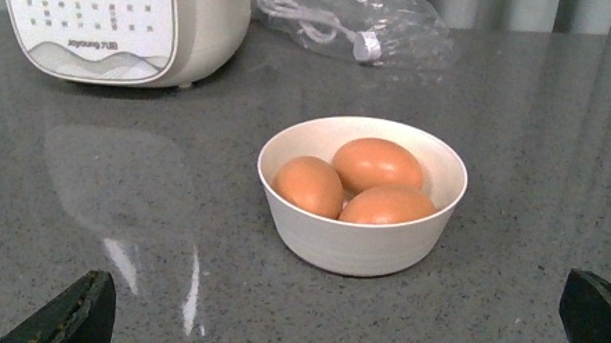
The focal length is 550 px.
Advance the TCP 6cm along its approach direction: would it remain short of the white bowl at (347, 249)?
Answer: Yes
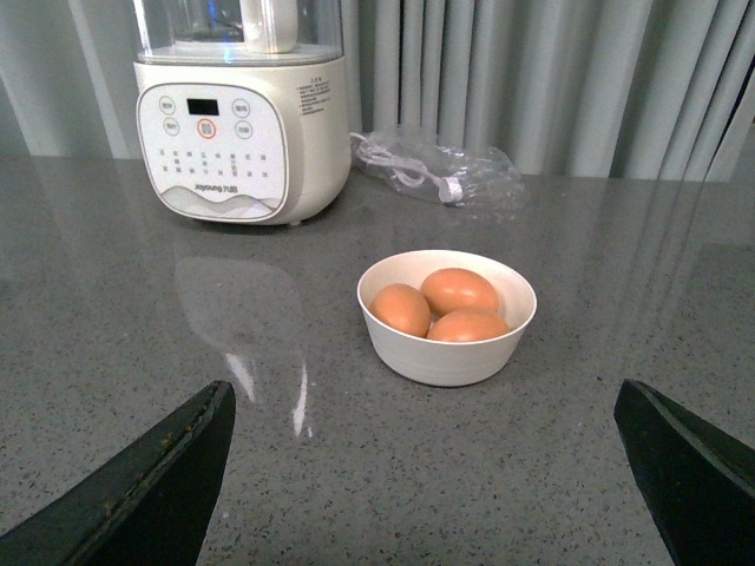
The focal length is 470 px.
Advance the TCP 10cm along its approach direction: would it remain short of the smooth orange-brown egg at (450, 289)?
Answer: Yes
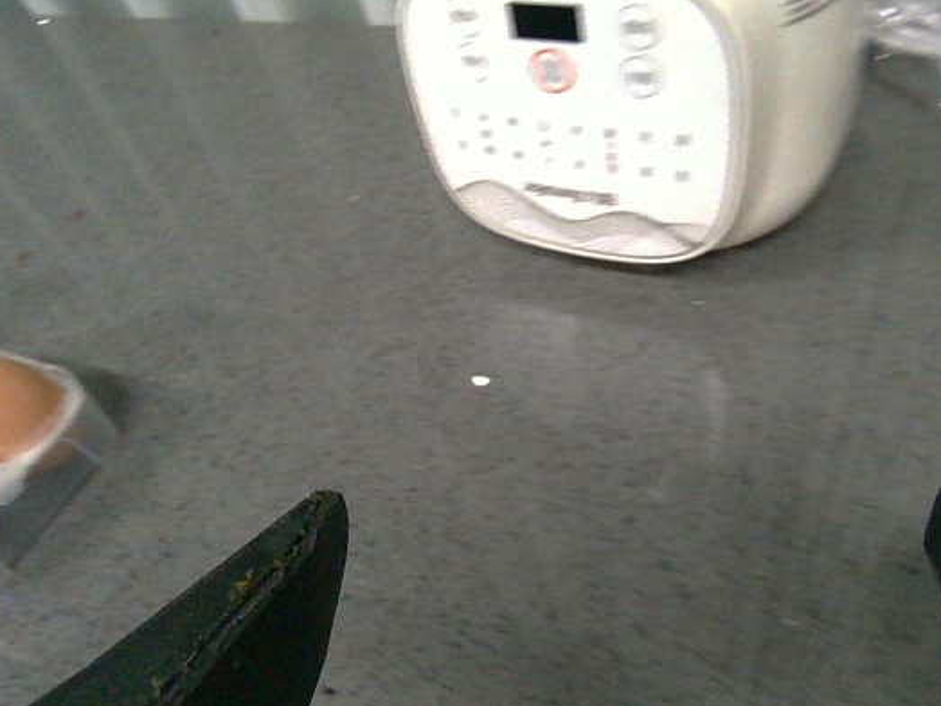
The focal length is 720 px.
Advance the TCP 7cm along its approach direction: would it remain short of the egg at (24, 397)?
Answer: Yes
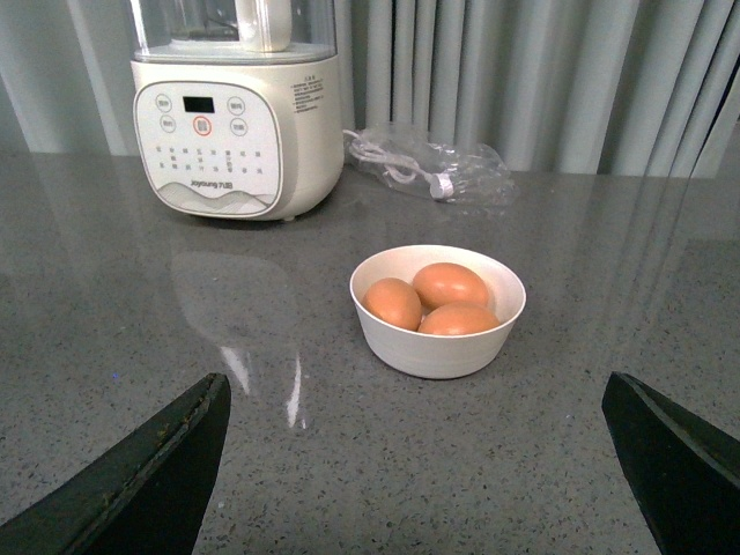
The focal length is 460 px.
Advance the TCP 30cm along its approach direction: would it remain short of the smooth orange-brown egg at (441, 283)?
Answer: No
